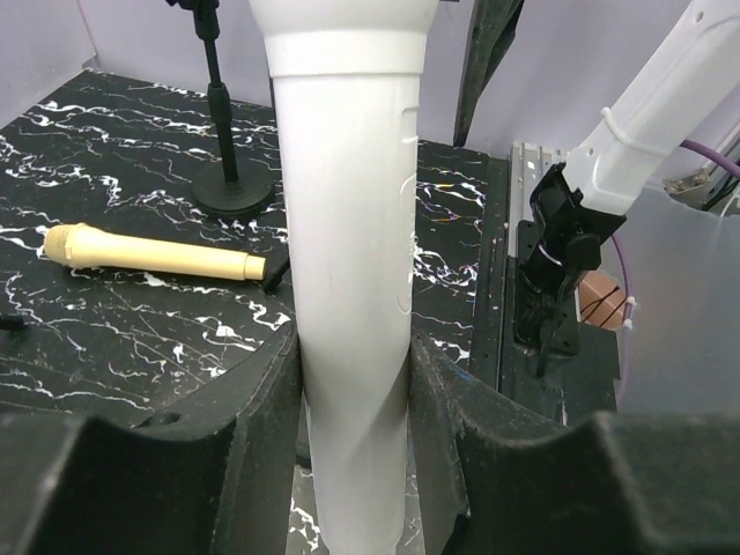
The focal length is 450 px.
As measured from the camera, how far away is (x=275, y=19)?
0.09 metres

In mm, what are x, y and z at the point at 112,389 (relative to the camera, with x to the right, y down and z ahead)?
(-233, 101, 421)

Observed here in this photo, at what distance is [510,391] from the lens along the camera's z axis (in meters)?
0.46

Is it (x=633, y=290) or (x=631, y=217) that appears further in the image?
(x=631, y=217)

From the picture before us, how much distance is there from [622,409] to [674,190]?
42.4 cm

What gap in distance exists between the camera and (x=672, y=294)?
1.846 feet

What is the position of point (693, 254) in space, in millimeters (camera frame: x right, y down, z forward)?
(454, -36, 612)

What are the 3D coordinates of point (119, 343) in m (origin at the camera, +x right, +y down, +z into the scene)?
(-0.242, 0.063, 0.450)

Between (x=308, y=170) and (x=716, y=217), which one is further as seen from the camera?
(x=716, y=217)

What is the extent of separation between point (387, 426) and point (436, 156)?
62.3cm

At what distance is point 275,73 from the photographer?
9.8cm

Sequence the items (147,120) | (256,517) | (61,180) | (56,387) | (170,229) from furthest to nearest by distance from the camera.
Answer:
(147,120) → (61,180) → (170,229) → (56,387) → (256,517)

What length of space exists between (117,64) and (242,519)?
37.10 inches

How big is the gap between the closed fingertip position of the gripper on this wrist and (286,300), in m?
0.36

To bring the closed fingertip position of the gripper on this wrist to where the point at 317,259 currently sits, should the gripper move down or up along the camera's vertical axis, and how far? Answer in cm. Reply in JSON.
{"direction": "up", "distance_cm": 2.3}

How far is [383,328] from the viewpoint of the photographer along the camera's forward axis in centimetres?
11.8

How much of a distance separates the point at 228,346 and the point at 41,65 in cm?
59.2

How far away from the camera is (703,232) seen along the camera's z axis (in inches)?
25.34

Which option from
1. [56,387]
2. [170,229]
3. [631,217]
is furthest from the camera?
[631,217]

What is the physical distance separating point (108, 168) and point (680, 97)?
65.2 centimetres

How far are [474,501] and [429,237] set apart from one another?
0.54 metres

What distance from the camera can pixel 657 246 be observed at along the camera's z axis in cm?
61.6

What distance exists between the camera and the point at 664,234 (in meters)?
0.63

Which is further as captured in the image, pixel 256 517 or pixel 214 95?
pixel 214 95

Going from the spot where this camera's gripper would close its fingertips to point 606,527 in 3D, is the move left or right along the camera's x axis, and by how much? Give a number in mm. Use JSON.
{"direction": "right", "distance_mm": 21}

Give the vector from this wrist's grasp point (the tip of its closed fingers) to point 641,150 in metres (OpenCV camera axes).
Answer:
(0.238, -0.128, 0.229)

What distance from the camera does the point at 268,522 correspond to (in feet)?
0.28
